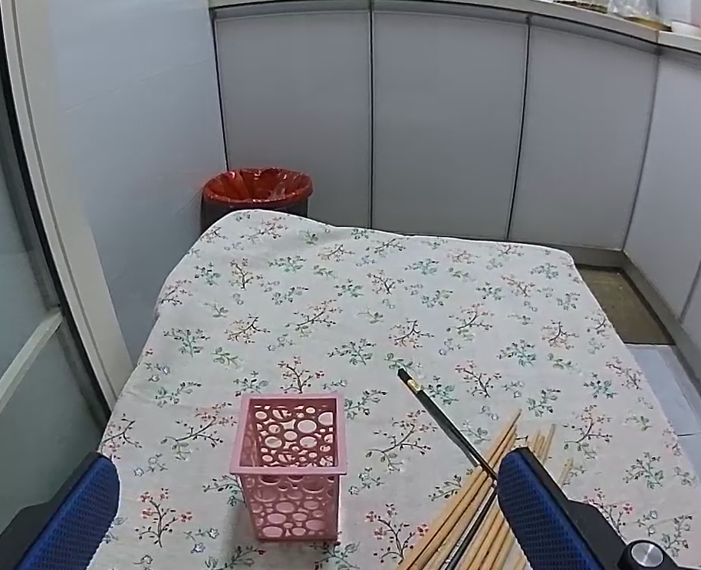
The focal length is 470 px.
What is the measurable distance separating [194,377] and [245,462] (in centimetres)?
21.4

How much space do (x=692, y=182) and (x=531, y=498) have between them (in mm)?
1205

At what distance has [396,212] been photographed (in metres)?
1.31

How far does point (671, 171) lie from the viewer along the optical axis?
101.9 centimetres

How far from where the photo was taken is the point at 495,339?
56.5 centimetres

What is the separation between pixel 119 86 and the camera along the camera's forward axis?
67.2 cm

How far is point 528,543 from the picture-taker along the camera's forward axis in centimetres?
8.8

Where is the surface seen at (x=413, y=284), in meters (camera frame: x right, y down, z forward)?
(0.089, -0.002, 0.668)

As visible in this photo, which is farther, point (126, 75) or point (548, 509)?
point (126, 75)

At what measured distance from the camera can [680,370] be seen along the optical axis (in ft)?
3.18

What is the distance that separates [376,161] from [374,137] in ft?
0.22

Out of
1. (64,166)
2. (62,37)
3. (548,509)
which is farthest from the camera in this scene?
(62,37)

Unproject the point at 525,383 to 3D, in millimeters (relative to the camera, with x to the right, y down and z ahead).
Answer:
(199, 108, 500)

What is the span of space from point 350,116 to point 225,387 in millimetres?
885

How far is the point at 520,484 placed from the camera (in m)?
0.10

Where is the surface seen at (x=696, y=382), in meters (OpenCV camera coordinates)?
(0.870, 0.215, 0.926)

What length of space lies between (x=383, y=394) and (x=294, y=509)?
0.20m

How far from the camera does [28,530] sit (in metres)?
0.06

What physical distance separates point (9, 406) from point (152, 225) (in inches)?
22.96

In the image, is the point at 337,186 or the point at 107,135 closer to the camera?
the point at 107,135

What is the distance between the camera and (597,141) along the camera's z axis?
114.8cm

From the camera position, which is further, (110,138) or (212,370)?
(110,138)

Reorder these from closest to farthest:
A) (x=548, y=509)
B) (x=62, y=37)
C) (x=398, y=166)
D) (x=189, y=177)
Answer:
(x=548, y=509), (x=62, y=37), (x=189, y=177), (x=398, y=166)
